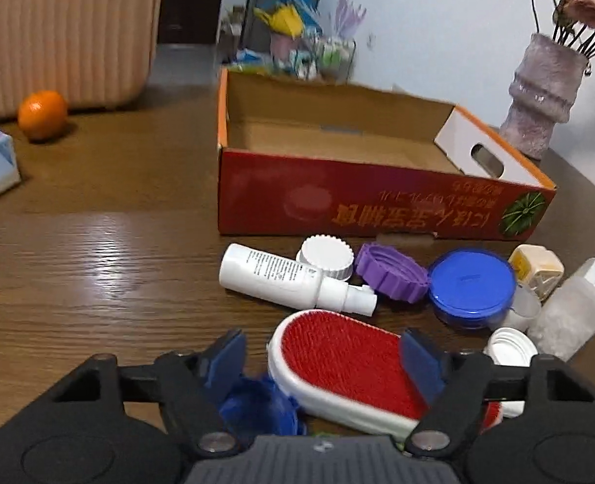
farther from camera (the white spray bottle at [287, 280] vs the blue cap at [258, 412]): white spray bottle
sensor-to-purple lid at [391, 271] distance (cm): 22.8
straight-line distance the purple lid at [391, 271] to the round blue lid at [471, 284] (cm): 6.5
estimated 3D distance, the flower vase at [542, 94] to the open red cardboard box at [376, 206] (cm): 51.2
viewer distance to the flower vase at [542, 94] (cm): 51.7
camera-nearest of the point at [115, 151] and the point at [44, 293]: point at [44, 293]
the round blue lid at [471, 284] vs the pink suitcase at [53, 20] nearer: round blue lid
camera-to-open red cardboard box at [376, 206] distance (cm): 27.7
